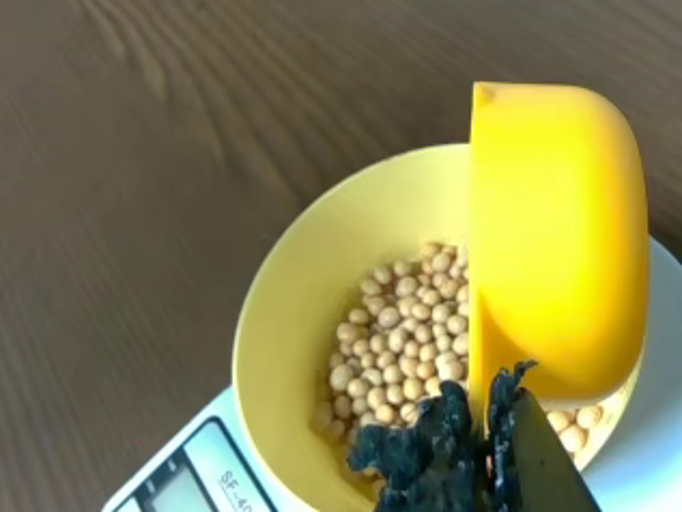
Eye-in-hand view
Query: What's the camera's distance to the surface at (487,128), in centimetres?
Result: 11.1 cm.
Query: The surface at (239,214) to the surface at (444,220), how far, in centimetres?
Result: 14.5 cm.
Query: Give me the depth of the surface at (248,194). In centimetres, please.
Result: 36.6 cm.
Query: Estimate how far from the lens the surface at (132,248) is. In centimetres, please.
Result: 37.5 cm.
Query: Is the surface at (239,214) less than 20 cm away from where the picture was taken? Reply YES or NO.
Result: NO.
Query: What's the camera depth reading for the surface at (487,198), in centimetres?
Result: 10.7 cm.
